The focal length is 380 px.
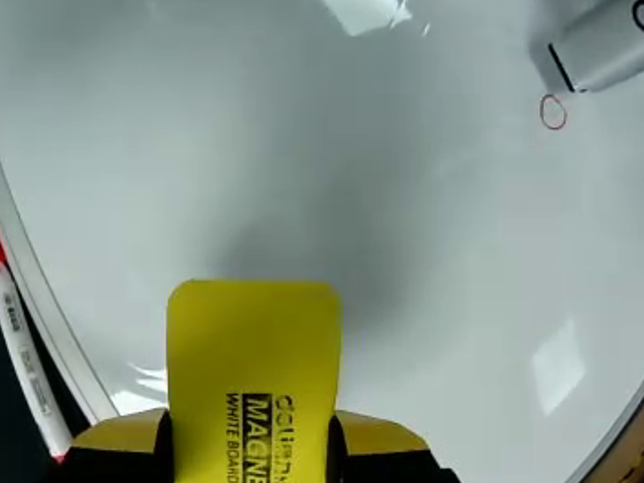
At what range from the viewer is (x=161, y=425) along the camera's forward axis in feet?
0.267

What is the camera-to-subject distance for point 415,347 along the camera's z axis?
0.196m

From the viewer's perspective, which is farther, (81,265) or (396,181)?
(396,181)

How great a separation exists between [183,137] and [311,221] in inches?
3.07

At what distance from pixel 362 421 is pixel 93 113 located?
0.194m

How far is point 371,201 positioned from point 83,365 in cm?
17.0

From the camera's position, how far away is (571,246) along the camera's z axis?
0.756ft

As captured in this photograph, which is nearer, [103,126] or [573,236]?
[103,126]

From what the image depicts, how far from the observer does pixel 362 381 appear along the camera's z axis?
7.37 inches

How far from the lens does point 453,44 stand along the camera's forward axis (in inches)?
8.98

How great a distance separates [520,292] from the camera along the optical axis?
0.706ft

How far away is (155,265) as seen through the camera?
17.2 centimetres

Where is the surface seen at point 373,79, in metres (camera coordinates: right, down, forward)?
(0.033, -0.094, 0.210)

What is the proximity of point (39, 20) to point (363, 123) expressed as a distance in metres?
0.221

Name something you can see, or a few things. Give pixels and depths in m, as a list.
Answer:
- yellow eraser (256, 431): 0.088 m

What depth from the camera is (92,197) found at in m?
0.168

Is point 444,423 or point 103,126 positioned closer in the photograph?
point 103,126

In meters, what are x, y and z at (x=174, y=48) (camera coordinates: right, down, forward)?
(-0.079, -0.111, 0.187)
